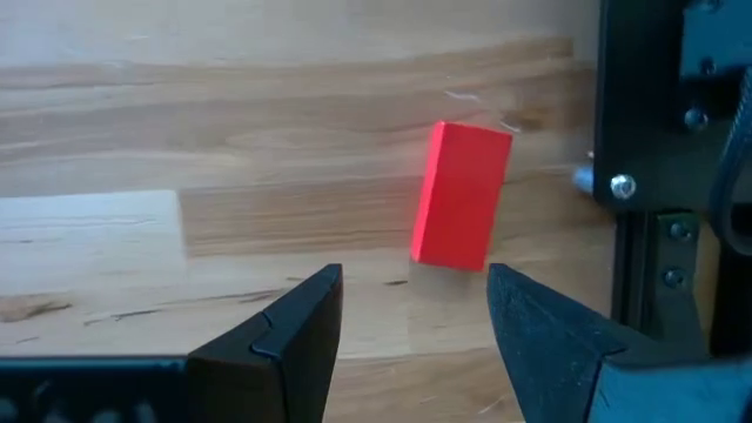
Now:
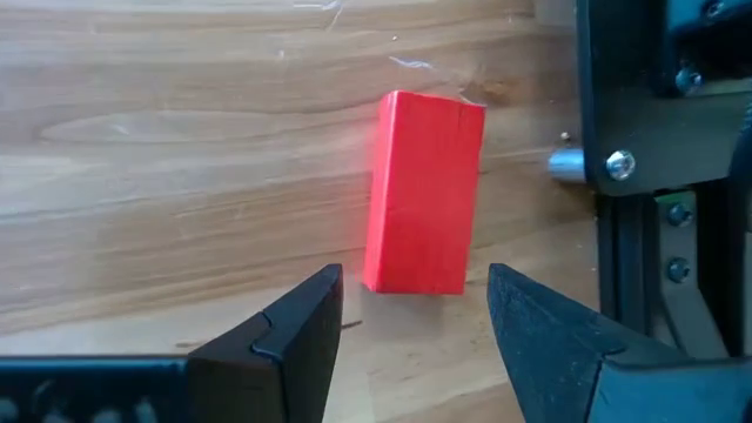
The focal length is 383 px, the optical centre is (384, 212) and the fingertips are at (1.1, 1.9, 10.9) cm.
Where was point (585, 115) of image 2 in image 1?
[596, 144]
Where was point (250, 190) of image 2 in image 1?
[340, 183]
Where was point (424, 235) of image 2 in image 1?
[455, 227]
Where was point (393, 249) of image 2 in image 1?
[431, 235]
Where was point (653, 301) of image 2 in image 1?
[651, 301]
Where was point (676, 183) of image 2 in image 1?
[679, 205]
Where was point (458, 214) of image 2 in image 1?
[483, 214]
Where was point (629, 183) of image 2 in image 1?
[630, 202]
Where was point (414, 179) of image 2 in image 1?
[451, 185]
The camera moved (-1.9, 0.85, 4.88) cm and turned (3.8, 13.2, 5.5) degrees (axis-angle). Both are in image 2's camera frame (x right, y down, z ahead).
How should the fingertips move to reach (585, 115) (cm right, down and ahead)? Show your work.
Same point in image 1: (596, 144)
Lens distortion: small
Corrected for the turn = (596, 144) rotated by (-3.8, -13.2, -5.5) degrees = (485, 161)
Parallax in x = 485 - 585 = -100 px
Pixels from centre = 485 - 384 = 101 px
Depth = (focal length * move right - pixels from centre * move ahead) / parallax = (383 * (-1.9) - 101 * 4.88) / (-100) = (-727.7 - 492.88) / (-100) = -1220.58 / (-100) = 12.2 cm
Right of the camera = (x - centre x) * depth / focal length = (585 - 384) * 12.2 / 383 = 6.4 cm
Down from the camera = (y - centre y) * depth / focal length = (115 - 212) * 12.2 / 383 = -3.1 cm
Offset = (right, down, depth) - fingertips = (6.4, -3.1, 12.2) - (1.1, 1.9, 10.9) = (5.3, -5.0, 1.3) cm
Would the fingertips close on that exact spot? no
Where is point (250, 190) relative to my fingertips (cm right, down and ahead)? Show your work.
Same point in image 1: (340, 183)
Lens distortion: small
Corrected for the turn = (340, 183) rotated by (-3.8, -13.2, -5.5) degrees = (245, 217)
Parallax in y = 217 - 190 = 27 px
Pixels from centre = 217 - 212 = 5 px
Depth = (focal length * move down - pixels from centre * move ahead) / parallax = (383 * 0.85 - 5 * 4.88) / 27 = (325.55 - 24.4) / 27 = 301.15 / 27 = 11.2 cm
Right of the camera = (x - centre x) * depth / focal length = (250 - 384) * 11.2 / 383 = -3.9 cm
Down from the camera = (y - centre y) * depth / focal length = (190 - 212) * 11.2 / 383 = -0.6 cm
Offset = (right, down, depth) - fingertips = (-3.9, -0.6, 11.2) - (1.1, 1.9, 10.9) = (-5.0, -2.5, 0.3) cm
Would the fingertips close on that exact spot? no
